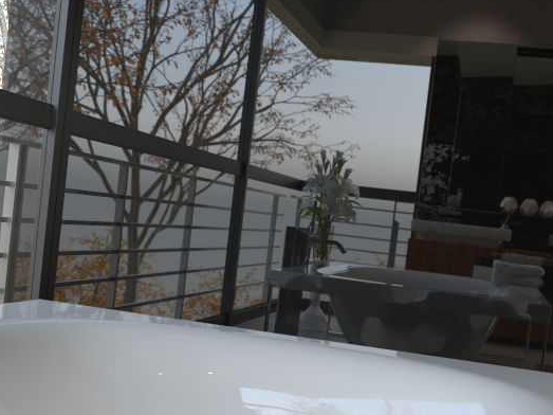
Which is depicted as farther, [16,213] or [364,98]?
[16,213]

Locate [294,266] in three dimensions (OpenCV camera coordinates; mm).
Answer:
(64, 208, 3317)

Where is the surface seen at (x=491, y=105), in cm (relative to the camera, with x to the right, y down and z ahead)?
(72, -34, 318)

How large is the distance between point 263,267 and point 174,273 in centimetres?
34

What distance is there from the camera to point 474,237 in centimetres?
318

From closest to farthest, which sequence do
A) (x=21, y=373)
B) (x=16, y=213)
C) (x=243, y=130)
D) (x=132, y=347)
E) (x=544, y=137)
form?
(x=21, y=373) < (x=132, y=347) < (x=544, y=137) < (x=243, y=130) < (x=16, y=213)

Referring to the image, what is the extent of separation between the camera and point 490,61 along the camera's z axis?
3.19 metres

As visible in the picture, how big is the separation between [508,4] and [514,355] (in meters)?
1.17

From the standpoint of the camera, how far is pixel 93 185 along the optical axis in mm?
3503

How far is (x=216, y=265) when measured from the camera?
3.38 metres

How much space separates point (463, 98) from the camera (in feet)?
10.5

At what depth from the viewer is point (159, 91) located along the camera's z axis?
3.46 m

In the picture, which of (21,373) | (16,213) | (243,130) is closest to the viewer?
(21,373)

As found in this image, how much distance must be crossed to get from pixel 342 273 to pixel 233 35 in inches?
36.9

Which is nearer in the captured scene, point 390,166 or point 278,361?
point 278,361

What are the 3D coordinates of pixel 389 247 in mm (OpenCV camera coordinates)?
(391, 138, 3242)

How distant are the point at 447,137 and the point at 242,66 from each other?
2.54ft

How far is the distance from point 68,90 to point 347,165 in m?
1.10

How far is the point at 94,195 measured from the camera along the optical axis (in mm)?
3502

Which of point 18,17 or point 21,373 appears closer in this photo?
point 21,373

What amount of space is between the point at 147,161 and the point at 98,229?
315mm

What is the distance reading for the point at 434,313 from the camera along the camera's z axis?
3.20 metres

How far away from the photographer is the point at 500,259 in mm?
3154
